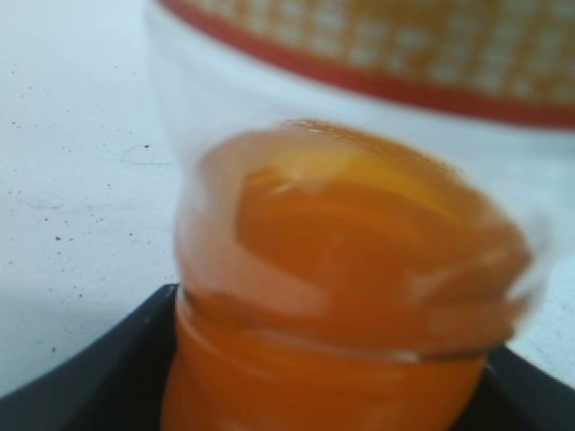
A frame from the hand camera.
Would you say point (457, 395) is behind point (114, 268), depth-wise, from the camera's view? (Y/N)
N
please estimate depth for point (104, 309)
Looks like 0.179 m.
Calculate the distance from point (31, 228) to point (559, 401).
My estimate is 0.208 m.
